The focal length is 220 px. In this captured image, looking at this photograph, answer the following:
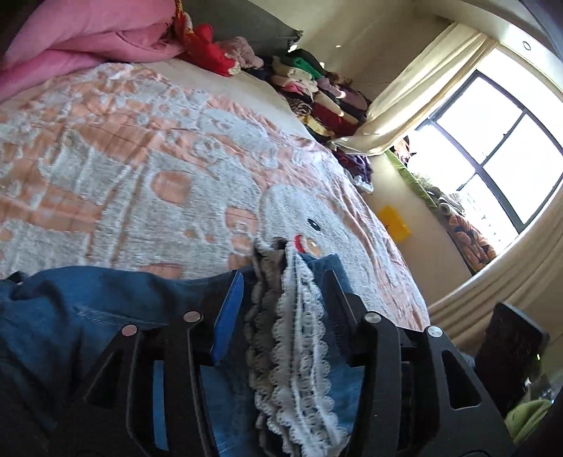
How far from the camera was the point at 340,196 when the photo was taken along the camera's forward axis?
0.57m

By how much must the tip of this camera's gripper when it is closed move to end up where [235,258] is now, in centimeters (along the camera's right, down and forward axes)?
(-4.5, 0.0, 8.4)

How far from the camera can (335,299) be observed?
0.09m

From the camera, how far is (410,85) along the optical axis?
1423 millimetres

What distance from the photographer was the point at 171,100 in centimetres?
33.2

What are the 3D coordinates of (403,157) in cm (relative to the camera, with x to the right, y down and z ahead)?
(119.1, -65.5, 180.5)

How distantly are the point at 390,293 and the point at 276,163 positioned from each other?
1.175ft

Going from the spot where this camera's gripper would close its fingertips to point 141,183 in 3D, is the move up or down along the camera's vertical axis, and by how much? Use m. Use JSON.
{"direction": "up", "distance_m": 0.077}

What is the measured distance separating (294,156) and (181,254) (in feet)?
1.34

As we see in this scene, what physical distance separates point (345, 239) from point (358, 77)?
2586 mm

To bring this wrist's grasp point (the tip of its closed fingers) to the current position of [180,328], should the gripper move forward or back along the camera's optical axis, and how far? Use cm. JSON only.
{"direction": "back", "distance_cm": 6.6}

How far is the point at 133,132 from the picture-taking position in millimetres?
209

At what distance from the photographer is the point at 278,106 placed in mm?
970

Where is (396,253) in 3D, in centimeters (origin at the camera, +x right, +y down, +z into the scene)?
(33.6, 8.4, 56.7)

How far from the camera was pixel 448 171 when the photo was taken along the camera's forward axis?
183.6 cm

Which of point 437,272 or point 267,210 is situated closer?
point 267,210

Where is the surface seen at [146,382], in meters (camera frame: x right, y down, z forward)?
(-0.045, 0.054, 0.048)

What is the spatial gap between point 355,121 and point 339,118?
20.9 cm

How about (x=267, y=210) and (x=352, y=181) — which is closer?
(x=267, y=210)

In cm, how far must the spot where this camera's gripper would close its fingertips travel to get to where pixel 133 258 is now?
11.9

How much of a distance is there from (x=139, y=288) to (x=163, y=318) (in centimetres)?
2.5

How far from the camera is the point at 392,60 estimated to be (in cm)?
174.1

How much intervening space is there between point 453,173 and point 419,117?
924 millimetres

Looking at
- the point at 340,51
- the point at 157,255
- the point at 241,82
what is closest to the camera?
the point at 157,255

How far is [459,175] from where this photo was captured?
173.7 cm

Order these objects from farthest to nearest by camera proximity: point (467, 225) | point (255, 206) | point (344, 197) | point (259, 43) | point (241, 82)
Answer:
1. point (259, 43)
2. point (467, 225)
3. point (241, 82)
4. point (344, 197)
5. point (255, 206)
